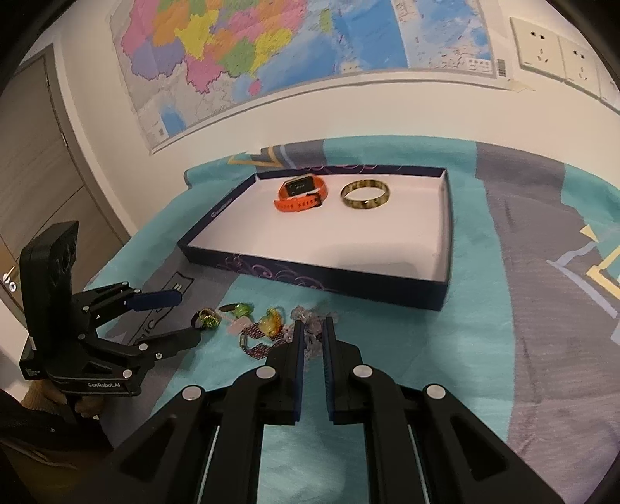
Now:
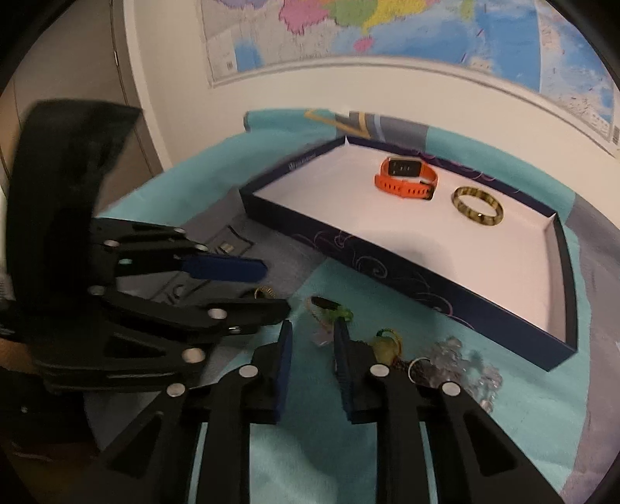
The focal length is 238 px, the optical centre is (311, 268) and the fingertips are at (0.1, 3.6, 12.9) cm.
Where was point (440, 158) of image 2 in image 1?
[327, 167]
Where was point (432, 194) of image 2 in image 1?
[321, 199]
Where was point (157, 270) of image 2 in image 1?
[117, 314]
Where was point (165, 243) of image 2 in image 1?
[117, 295]
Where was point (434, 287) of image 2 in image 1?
[307, 273]
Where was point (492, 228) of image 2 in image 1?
[379, 207]
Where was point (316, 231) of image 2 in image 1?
[225, 258]
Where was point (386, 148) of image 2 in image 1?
[286, 174]
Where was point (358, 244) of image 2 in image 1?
[249, 259]
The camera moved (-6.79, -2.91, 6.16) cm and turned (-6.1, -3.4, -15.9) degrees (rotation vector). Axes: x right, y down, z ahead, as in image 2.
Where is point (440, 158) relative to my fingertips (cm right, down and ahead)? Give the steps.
Match in image 1: (327, 167)
Lens distortion: too large to triangulate
Depth ≈ 22.7 cm
Right of the camera ≈ 15.0 cm
Down from the camera ≈ -12.8 cm
Offset = (right, down, depth) - fingertips = (15.0, -12.8, 22.7) - (0.1, 3.6, 12.9) = (14.9, -16.4, 9.8) cm
Between the fingers? no
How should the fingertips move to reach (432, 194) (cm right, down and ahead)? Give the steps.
Match in image 1: (321, 199)
Lens distortion: too large to triangulate
Depth ≈ 21.0 cm
Right of the camera ≈ 12.3 cm
Down from the camera ≈ -7.6 cm
Offset = (right, down, depth) - fingertips = (12.3, -7.6, 21.0) - (0.1, 3.6, 12.9) = (12.2, -11.2, 8.1) cm
Between the fingers? no
